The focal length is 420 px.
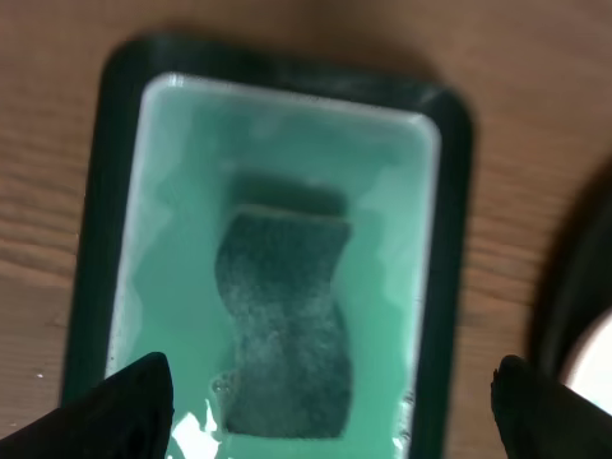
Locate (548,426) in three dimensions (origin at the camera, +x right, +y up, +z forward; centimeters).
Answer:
(4.3, -3.5, 7.0)

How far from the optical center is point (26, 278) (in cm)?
22.8

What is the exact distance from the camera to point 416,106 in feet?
0.78

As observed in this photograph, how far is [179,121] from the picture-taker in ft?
0.76

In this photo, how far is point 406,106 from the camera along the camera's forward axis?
239 mm

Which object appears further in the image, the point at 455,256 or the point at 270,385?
the point at 455,256

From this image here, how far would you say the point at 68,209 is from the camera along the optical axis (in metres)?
0.23

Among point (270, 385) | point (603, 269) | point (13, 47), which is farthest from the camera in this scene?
point (603, 269)

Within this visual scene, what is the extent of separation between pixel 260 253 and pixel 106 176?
0.09 meters

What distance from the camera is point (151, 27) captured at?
0.780 feet

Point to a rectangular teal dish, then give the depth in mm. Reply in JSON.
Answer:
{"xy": [451, 256], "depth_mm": 244}

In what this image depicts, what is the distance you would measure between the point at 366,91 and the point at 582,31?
165 millimetres

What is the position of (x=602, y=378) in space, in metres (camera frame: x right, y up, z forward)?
(0.193, -0.097, 0.255)

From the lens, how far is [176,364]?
0.758 feet

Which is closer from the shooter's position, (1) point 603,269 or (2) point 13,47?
(2) point 13,47

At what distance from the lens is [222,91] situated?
23.4 cm

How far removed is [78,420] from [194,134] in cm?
18.8

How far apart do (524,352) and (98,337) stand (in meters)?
0.25
